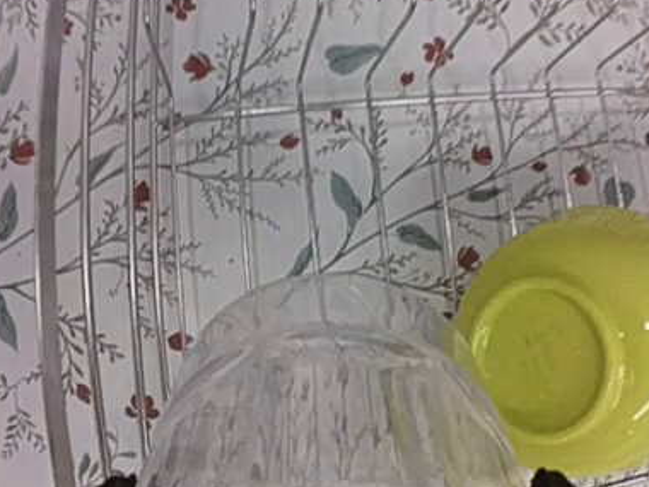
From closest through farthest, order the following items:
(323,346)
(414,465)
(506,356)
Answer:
1. (414,465)
2. (323,346)
3. (506,356)

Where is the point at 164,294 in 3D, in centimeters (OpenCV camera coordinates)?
(-7.7, 2.5, 27.3)

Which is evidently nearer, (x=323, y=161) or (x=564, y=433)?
(x=564, y=433)

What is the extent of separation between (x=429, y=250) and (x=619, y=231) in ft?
0.34

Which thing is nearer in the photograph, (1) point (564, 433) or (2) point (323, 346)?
(2) point (323, 346)

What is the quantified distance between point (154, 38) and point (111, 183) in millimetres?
83

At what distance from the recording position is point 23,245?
0.28 m

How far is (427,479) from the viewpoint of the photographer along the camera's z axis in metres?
0.07

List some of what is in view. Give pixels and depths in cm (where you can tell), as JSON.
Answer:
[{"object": "yellow-green bowl", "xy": [591, 340], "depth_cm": 17.4}, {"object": "silver wire dish rack", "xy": [62, 152]}, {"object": "clear glass", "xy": [327, 460]}]

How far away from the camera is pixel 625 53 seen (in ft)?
0.97

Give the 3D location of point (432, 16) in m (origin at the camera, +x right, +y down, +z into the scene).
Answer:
(0.059, -0.123, 0.297)

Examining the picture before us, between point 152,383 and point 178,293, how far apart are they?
4.6cm

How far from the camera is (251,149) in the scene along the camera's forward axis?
0.932 feet

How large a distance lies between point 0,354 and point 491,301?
23.8 centimetres

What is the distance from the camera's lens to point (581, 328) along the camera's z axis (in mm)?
178

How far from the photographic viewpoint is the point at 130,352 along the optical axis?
0.27 metres

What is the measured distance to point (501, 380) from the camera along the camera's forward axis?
201mm

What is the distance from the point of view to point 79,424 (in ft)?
0.86
